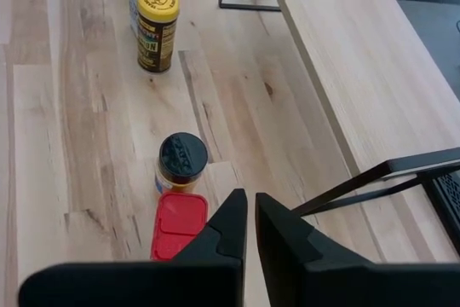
### Teleop here, how wide is the dark-lidded orange jar at pixel (183,158) so I can set the jaws (millimeters)? No need to be exact. Tell me briefly.
About 43 millimetres across.

### Can you see whether the dark-lidded orange jar at pixel (183,158) or the yellow-lidded jar at pixel (158,35) is farther from the camera? Tell me briefly.
The yellow-lidded jar is deeper.

